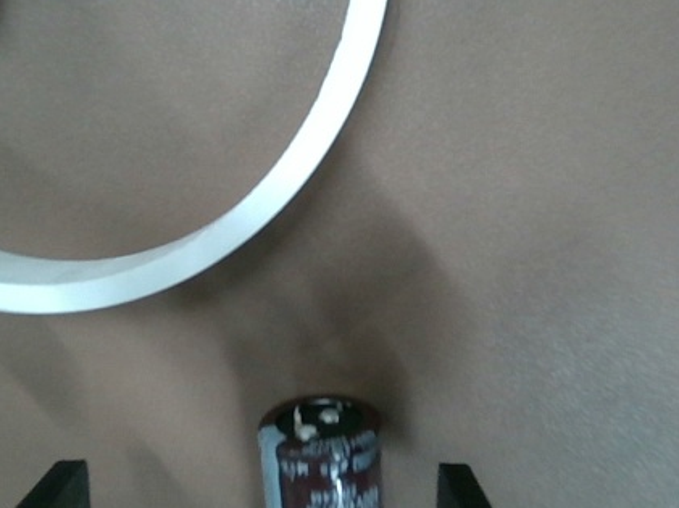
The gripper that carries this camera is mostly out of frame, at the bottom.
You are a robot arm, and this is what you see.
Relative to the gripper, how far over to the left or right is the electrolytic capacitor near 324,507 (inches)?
right: 0.6in

